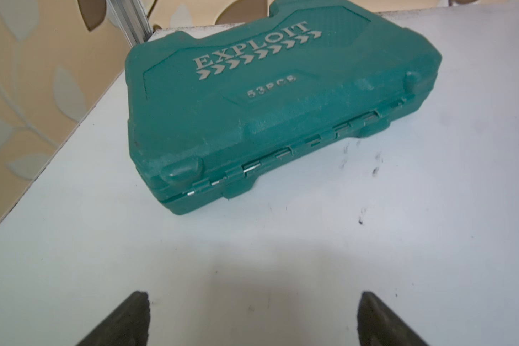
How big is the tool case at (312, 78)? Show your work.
Real span ≈ 23.3 cm
Opposite edges: (129, 139), (427, 40)
Span in the image = √((427 - 129)² + (139 - 40)²) = 314 px
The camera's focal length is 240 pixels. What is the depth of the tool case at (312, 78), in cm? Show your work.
Depth = focal length × real span / span in the image = 240 × 23.3 / 314 = 17.8 cm
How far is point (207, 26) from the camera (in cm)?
38.8
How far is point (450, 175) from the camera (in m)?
0.175
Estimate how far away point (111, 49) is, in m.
0.396
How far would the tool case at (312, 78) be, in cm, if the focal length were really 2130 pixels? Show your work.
Depth = focal length × real span / span in the image = 2130 × 23.3 / 314 = 158.1 cm
